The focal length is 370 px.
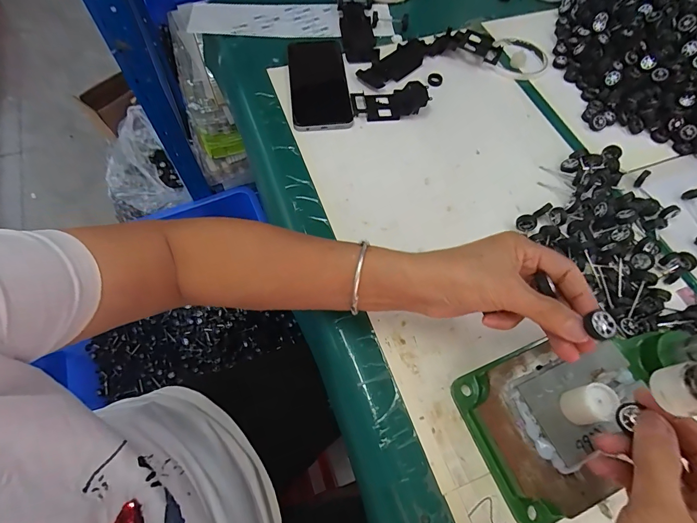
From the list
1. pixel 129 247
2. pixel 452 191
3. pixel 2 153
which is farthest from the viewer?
pixel 2 153

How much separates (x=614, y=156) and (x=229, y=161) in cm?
77.6

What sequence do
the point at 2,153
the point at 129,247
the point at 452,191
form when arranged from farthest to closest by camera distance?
1. the point at 2,153
2. the point at 452,191
3. the point at 129,247

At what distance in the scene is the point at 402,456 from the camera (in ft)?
0.986

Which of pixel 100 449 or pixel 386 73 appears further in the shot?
pixel 386 73

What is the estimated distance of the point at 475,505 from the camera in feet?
0.941

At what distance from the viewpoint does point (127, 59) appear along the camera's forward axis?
635 millimetres

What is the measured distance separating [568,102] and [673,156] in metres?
0.142

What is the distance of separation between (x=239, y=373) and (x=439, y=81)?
0.489 metres

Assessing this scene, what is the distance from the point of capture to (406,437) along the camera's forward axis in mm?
307

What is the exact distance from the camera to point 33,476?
194mm

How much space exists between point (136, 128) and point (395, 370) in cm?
117.3

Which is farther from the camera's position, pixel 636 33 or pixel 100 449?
pixel 636 33

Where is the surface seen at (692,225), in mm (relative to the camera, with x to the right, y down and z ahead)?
(377, -40, 409)

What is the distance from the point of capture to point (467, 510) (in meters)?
0.285

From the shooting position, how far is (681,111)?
461mm

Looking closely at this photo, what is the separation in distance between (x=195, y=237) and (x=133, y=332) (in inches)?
35.80

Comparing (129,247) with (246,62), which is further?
(246,62)

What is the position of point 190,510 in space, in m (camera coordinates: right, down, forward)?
(-0.132, 0.208, 0.313)

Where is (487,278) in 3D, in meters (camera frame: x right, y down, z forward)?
(0.098, 0.012, 0.263)

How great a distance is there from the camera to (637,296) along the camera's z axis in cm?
35.0

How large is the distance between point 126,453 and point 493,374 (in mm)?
274

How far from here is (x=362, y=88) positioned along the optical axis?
48.8 cm
